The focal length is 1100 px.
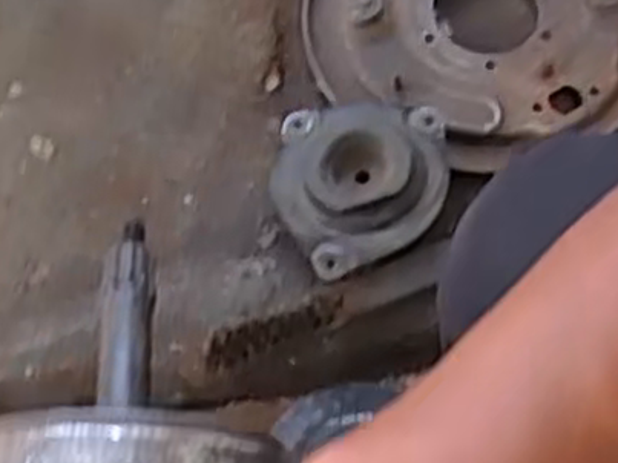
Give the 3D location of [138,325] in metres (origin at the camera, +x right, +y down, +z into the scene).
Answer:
(-0.087, 0.049, 0.598)

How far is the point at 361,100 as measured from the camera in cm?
86.6

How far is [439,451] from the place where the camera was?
27.0cm

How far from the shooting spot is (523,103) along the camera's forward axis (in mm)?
873

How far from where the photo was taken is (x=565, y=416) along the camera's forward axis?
27.0 cm

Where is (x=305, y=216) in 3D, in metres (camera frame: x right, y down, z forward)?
(0.000, -0.011, 0.805)

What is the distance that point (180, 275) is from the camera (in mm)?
852

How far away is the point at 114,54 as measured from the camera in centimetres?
93.6

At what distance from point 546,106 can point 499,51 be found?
0.222 feet

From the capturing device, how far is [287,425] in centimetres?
77.5

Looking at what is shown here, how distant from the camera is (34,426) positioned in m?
0.457

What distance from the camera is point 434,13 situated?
2.995 feet

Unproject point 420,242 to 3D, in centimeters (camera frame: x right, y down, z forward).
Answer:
(8.4, 0.8, 81.1)

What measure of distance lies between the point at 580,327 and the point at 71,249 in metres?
0.641
